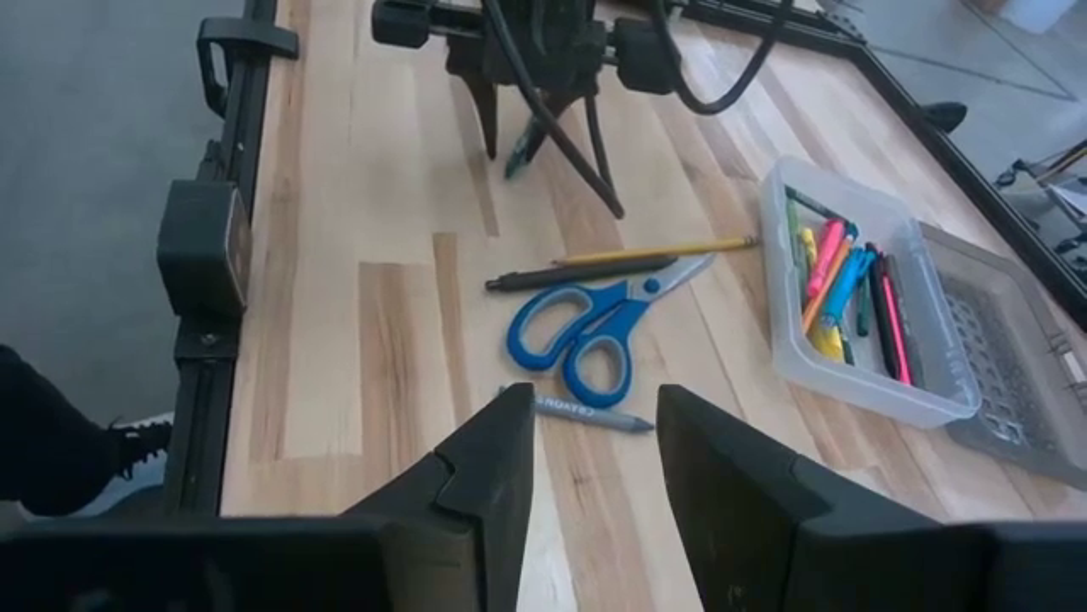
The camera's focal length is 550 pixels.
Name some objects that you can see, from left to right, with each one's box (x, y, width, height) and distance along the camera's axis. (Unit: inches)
- black pen: [486, 255, 192, 37], 12.9 in
- blue scissors: [506, 253, 207, 155], 13.1 in
- gray crayon: [533, 394, 121, 40], 11.6 in
- clear plastic box: [761, 158, 221, 270], 14.4 in
- orange marker: [802, 231, 52, 104], 14.8 in
- pink marker: [807, 218, 39, 81], 18.0 in
- blue marker: [822, 248, 53, 77], 17.1 in
- black pen: [868, 253, 32, 126], 16.1 in
- gray plastic lid: [921, 223, 166, 267], 16.5 in

